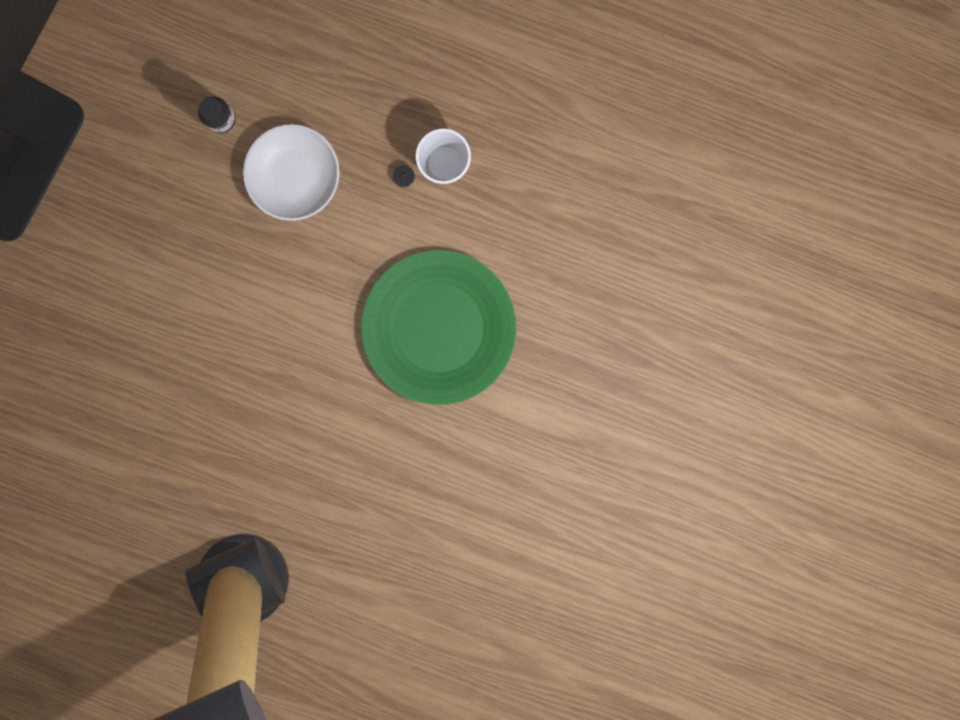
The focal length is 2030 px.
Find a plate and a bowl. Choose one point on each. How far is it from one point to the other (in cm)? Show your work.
Plate: pixel (439, 327), depth: about 282.1 cm
Bowl: pixel (291, 172), depth: about 282.2 cm
Gap in the image plane: about 29.7 cm
Depth gap = 282.2 - 282.1 = 0.1 cm
Straight-line distance = sqrt(gap in the image plane^2 + depth gap^2) = sqrt(29.7^2 + 0.1^2) = 29.7 cm
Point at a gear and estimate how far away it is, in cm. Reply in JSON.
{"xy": [403, 171], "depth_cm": 280.7}
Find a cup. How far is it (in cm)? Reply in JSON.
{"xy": [443, 156], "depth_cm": 282.2}
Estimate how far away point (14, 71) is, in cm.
269.0
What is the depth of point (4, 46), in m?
2.593
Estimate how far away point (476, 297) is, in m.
2.819
